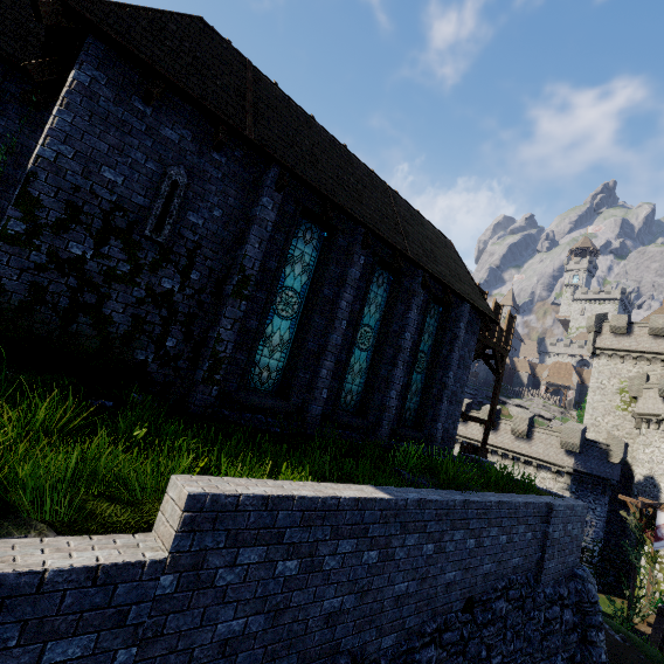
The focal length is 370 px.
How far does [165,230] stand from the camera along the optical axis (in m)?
7.60

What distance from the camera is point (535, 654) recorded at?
9067 mm

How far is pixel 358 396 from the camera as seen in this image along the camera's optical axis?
37.8ft

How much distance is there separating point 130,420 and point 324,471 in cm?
387

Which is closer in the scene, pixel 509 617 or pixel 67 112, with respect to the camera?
pixel 67 112

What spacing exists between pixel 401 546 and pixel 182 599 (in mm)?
3426

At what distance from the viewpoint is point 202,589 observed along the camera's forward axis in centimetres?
382

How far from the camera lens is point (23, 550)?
10.3 ft

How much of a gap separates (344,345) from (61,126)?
24.9ft

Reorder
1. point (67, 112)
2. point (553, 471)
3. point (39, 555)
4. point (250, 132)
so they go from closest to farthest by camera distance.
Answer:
1. point (39, 555)
2. point (67, 112)
3. point (250, 132)
4. point (553, 471)

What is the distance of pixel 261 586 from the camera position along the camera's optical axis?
4.25 metres

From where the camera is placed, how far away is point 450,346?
46.5 ft

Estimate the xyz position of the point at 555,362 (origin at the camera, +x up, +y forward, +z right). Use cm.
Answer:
(-627, 7488, 4574)

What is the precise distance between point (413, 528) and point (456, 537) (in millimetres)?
1485

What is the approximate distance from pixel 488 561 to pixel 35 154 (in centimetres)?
1140

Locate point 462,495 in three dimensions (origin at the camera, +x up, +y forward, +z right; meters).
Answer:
(-3.26, 7.44, 2.62)

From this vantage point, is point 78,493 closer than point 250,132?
Yes

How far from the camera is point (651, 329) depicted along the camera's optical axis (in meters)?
33.4

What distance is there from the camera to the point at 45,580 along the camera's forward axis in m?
2.99

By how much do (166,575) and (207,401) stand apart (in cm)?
464

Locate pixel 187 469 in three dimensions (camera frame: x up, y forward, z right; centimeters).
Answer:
(-191, 531, -201)

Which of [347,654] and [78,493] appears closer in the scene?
[78,493]

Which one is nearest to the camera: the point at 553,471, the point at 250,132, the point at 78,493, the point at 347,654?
the point at 78,493
